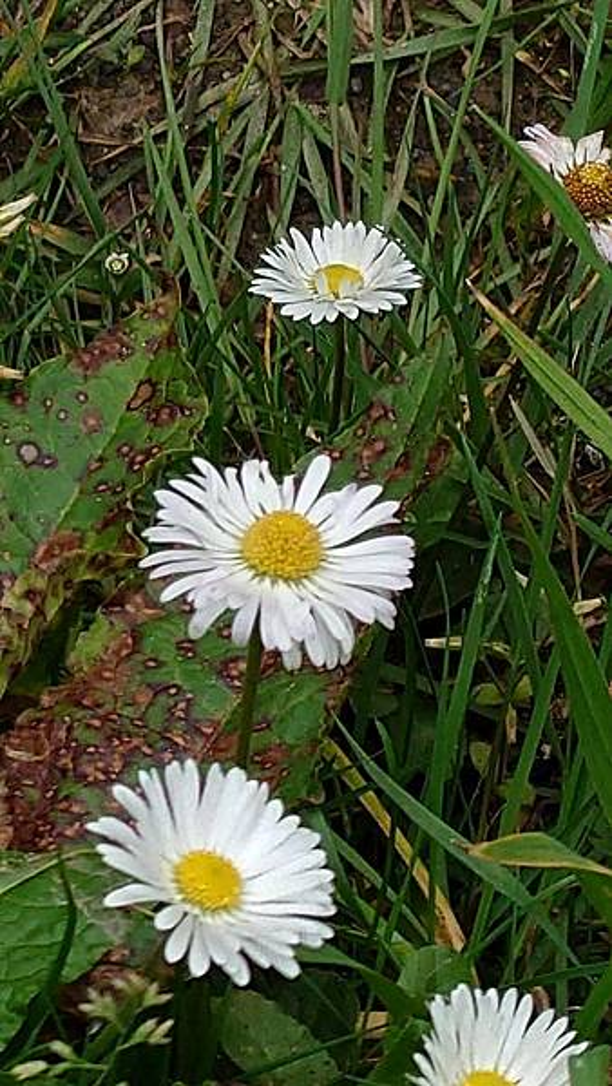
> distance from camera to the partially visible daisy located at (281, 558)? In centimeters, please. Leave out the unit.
26
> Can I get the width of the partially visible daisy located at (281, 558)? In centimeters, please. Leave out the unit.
2
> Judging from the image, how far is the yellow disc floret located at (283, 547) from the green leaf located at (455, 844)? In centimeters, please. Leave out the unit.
4
